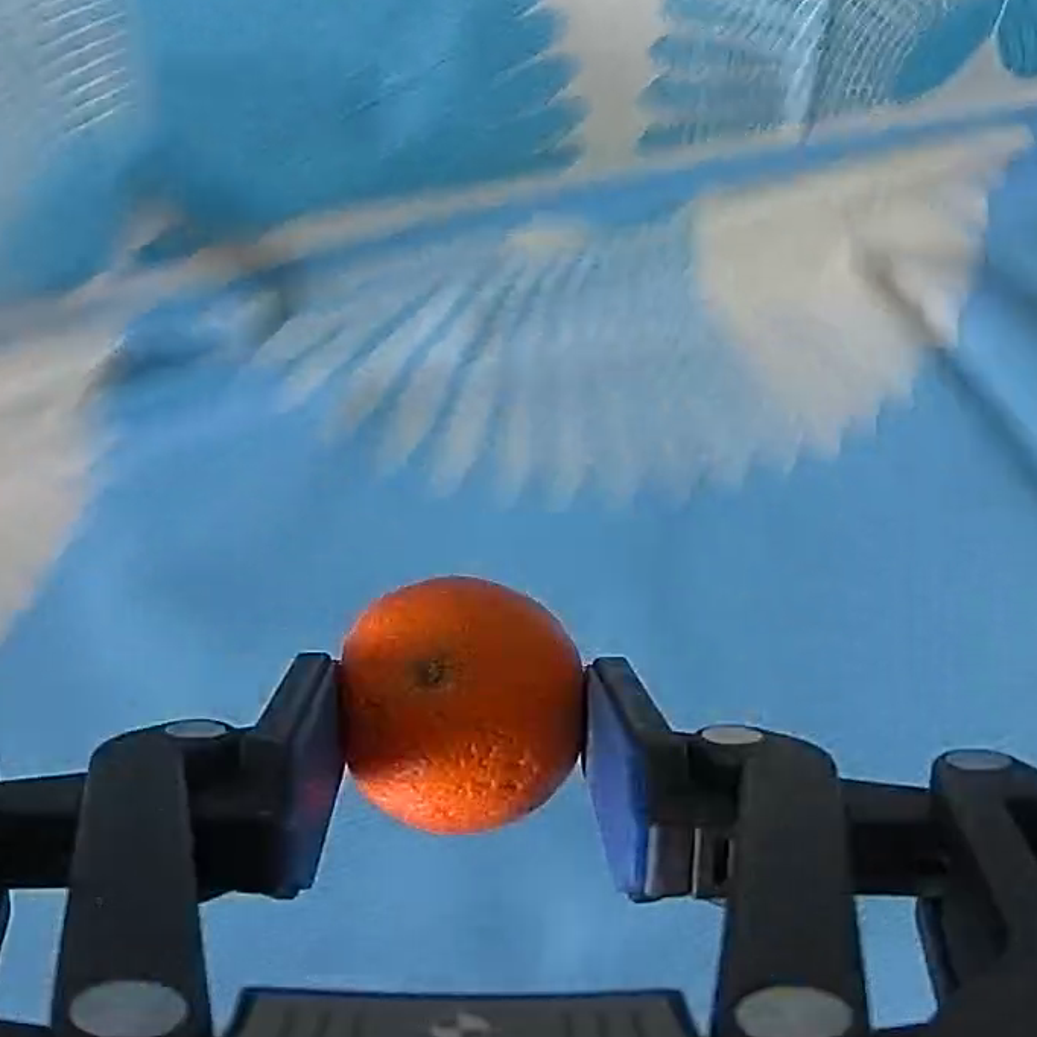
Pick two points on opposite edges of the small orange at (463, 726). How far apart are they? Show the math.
Real size ≈ 3.4 cm
Opposite edges: (456, 576), (468, 833)
Apparent size = √((468 − 456)² + (833 − 576)²) = 257 px
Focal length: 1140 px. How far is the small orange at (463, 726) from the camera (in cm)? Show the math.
Depth = focal length × real size / apparent size = 1140 × 3.4 / 257 = 15.1 cm
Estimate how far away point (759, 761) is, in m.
0.098
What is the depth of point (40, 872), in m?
0.092
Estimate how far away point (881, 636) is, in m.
0.258
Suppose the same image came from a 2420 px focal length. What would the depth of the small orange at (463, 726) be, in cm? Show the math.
Depth = focal length × real size / apparent size = 2420 × 3.4 / 257 = 32.0 cm
